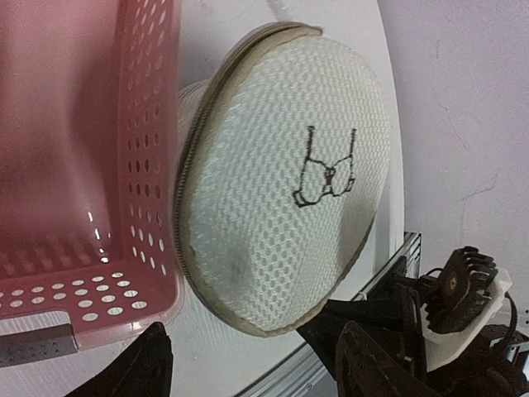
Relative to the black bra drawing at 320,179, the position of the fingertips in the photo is lower.
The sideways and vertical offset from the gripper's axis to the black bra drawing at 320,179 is 32 mm right and 35 mm up.
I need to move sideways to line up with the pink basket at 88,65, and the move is 124 mm left.
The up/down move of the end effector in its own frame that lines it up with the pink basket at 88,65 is 101 mm up.
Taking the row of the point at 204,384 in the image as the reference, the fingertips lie above it.
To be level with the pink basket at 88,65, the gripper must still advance 132 mm.
